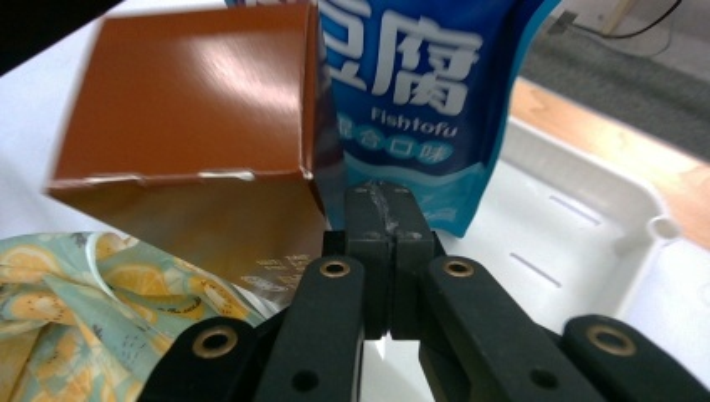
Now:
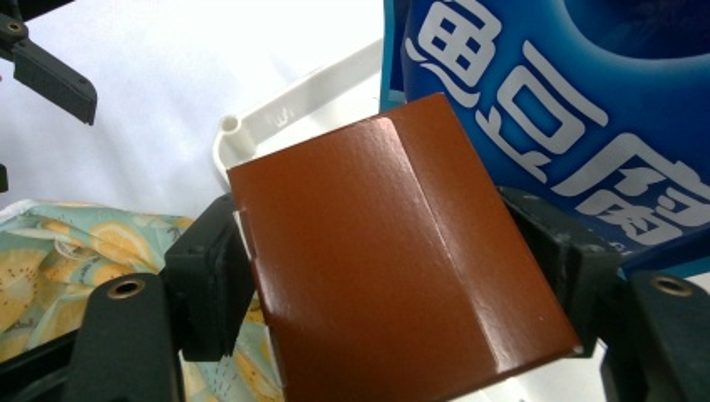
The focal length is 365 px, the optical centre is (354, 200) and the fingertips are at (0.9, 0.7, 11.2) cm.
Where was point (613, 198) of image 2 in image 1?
[408, 77]
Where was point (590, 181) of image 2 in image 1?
[388, 70]
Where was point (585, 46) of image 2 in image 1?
out of view
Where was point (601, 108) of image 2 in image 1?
[362, 1]
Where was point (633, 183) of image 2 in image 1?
[410, 55]
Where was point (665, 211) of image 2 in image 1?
[442, 70]
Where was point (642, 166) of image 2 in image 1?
[405, 36]
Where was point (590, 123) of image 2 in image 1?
[362, 18]
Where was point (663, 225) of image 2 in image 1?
[451, 86]
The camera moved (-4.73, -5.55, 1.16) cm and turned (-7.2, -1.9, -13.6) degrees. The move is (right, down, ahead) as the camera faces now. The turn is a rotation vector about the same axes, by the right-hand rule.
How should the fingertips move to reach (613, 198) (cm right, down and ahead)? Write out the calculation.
Match in image 1: (408, 77)
Lens distortion: small
Without the rotation = (408, 77) rotated by (7.2, 1.9, 13.6) degrees = (458, 42)
Shift in y = 42 - 198 = -156 px
Pixels from centre = 42 - 200 = -158 px
Depth = (focal length × move down - pixels from centre × move ahead) / shift = (365 × (-5.55) - (-158) × 1.16) / (-156) = (-2025.75 - (-183.28)) / (-156) = -1842.47 / (-156) = 11.8 cm
Right of the camera = (x - centre x) × depth / focal length = (613 - 354) × 11.8 / 365 = 8.4 cm
Down from the camera = (y - centre y) × depth / focal length = (198 - 200) × 11.8 / 365 = -0.1 cm
Offset = (right, down, depth) - fingertips = (8.4, -0.1, 11.8) - (0.9, 0.7, 11.2) = (7.5, -0.8, 0.6) cm
Would closing now pinch that exact spot? no
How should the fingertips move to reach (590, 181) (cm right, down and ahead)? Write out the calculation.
Match in image 1: (388, 70)
Lens distortion: small
Without the rotation = (388, 70) rotated by (7.2, 1.9, 13.6) degrees = (439, 29)
Shift in y = 29 - 181 = -152 px
Pixels from centre = 29 - 200 = -171 px
Depth = (focal length × move down - pixels from centre × move ahead) / shift = (365 × (-5.55) - (-171) × 1.16) / (-152) = (-2025.75 - (-198.36)) / (-152) = -1827.39 / (-152) = 12.0 cm
Right of the camera = (x - centre x) × depth / focal length = (590 - 354) × 12.0 / 365 = 7.8 cm
Down from the camera = (y - centre y) × depth / focal length = (181 - 200) × 12.0 / 365 = -0.6 cm
Offset = (right, down, depth) - fingertips = (7.8, -0.6, 12.0) - (0.9, 0.7, 11.2) = (6.9, -1.3, 0.8) cm
Would closing now pinch that exact spot? no
